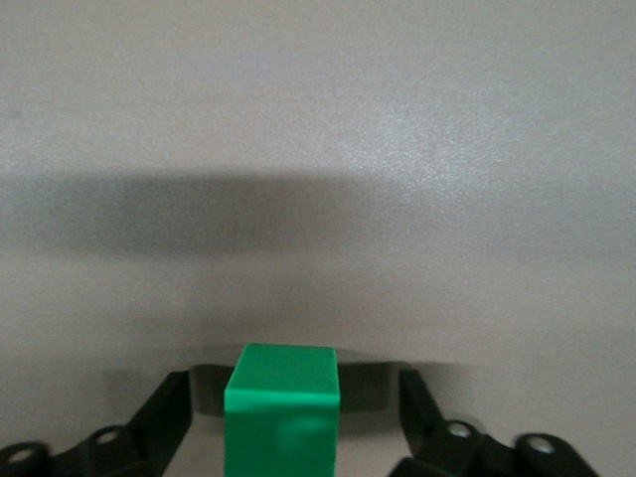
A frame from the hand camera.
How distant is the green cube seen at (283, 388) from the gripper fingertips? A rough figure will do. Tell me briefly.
Something like 5 cm.

